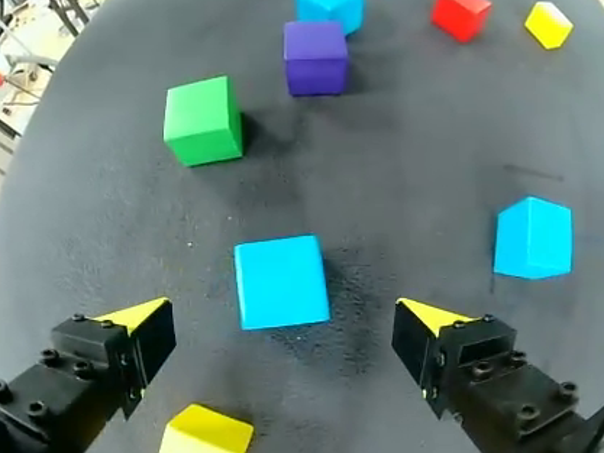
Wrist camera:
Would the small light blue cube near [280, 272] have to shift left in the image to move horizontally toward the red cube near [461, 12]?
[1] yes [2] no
[2]
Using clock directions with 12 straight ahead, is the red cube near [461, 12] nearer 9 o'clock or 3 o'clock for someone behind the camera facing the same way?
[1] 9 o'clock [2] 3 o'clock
[2]
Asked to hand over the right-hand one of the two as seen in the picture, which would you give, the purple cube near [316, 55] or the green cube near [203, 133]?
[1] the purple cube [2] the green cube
[1]
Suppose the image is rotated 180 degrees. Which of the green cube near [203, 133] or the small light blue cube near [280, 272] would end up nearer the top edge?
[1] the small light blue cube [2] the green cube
[1]
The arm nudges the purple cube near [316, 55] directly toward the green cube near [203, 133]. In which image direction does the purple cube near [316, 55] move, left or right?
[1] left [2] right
[1]
